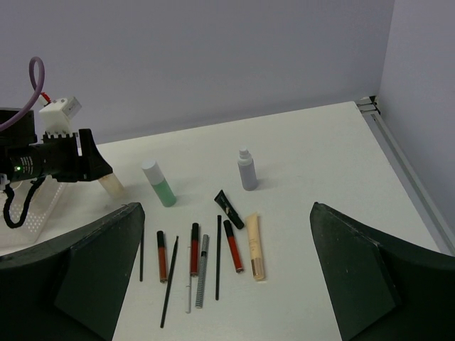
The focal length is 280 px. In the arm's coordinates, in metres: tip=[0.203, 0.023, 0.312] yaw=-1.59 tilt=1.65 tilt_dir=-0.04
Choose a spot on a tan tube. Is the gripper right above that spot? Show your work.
Tan tube: at (252, 220)
Where the gripper would land: below the picture
Gap right in the picture ≈ -0.022 m
Gap up in the picture ≈ 0.209 m
Picture right, in the arm's axes = (cos(yaw), sin(yaw)) = (cos(-1.59), sin(-1.59)) = (-0.019, -1.000)
Picture up, in the arm's axes = (-sin(yaw), cos(yaw)) = (1.000, -0.019)
Move = gap right · picture right + gap up · picture up = -0.022 · (-0.019, -1.000) + 0.209 · (1.000, -0.019) = (0.209, 0.018) m
Target = tip + move = (0.203, 0.023) + (0.209, 0.018) = (0.412, 0.041) m
Length of the move = √(0.209² + 0.018²) = 0.210 m
Lined up (within 0.02 m)? 0.210 ≥ 0.02, so no
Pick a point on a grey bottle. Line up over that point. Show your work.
Grey bottle: at (245, 161)
Where the gripper would land: below the picture
Gap right in the picture ≈ -0.018 m
Gap up in the picture ≈ 0.294 m
Picture right, in the arm's axes = (cos(yaw), sin(yaw)) = (cos(-1.59), sin(-1.59)) = (-0.019, -1.000)
Picture up, in the arm's axes = (-sin(yaw), cos(yaw)) = (1.000, -0.019)
Move = gap right · picture right + gap up · picture up = -0.018 · (-0.019, -1.000) + 0.294 · (1.000, -0.019) = (0.294, 0.012) m
Target = tip + move = (0.203, 0.023) + (0.294, 0.012) = (0.497, 0.035) m
Length of the move = √(0.294² + 0.012²) = 0.294 m
Lined up to begin with (within 0.02 m)? 0.294 ≥ 0.02, so no
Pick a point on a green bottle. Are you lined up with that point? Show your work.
Green bottle: at (151, 167)
Where the gripper would land: below the picture
Gap right in the picture ≈ -0.189 m
Gap up in the picture ≈ 0.282 m
Picture right, in the arm's axes = (cos(yaw), sin(yaw)) = (cos(-1.59), sin(-1.59)) = (-0.019, -1.000)
Picture up, in the arm's axes = (-sin(yaw), cos(yaw)) = (1.000, -0.019)
Move = gap right · picture right + gap up · picture up = -0.189 · (-0.019, -1.000) + 0.282 · (1.000, -0.019) = (0.286, 0.184) m
Target = tip + move = (0.203, 0.023) + (0.286, 0.184) = (0.489, 0.207) m
Length of the move = √(0.286² + 0.184²) = 0.340 m
Lined up (within 0.02 m)? 0.340 ≥ 0.02, so no
